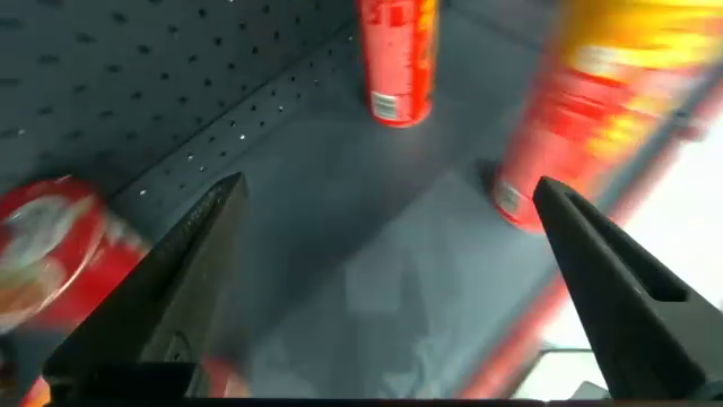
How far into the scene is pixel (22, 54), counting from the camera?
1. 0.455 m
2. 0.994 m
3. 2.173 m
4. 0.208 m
4
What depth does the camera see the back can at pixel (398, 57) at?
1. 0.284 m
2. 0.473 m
1
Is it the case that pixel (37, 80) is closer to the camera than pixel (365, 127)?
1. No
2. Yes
2
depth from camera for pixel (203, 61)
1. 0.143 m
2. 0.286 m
2
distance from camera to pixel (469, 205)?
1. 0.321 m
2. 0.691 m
1
